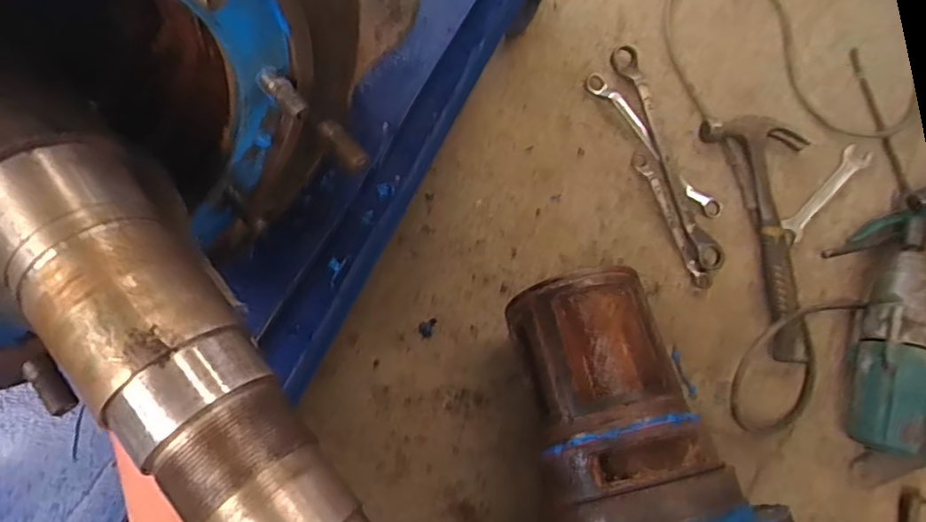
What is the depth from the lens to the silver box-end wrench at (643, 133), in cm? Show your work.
Opposite edges: (589, 76), (718, 215)
Physical span across the line of sight ≈ 25.5 cm
Span in the image = √((718 − 589)² + (215 − 76)²) = 190 px
Focal length ≈ 540 px
Depth = focal length × physical span / span in the image = 540 × 25.5 / 190 = 72.5 cm
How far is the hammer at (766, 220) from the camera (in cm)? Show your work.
Opposite edges: (726, 122), (806, 362)
Physical span across the line of sight ≈ 32.4 cm
Span in the image = √((806 − 726)² + (362 − 122)²) = 253 px
Depth = focal length × physical span / span in the image = 540 × 32.4 / 253 = 69.2 cm
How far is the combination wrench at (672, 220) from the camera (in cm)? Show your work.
Opposite edges: (636, 151), (707, 288)
Physical span across the line of sight ≈ 20.2 cm
Span in the image = √((707 − 636)² + (288 − 151)²) = 154 px
Depth = focal length × physical span / span in the image = 540 × 20.2 / 154 = 70.8 cm
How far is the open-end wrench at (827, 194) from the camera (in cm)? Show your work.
Opposite edges: (869, 151), (788, 241)
Physical span across the line of sight ≈ 16.0 cm
Span in the image = √((869 − 788)² + (241 − 151)²) = 121 px
Depth = focal length × physical span / span in the image = 540 × 16.0 / 121 = 71.4 cm
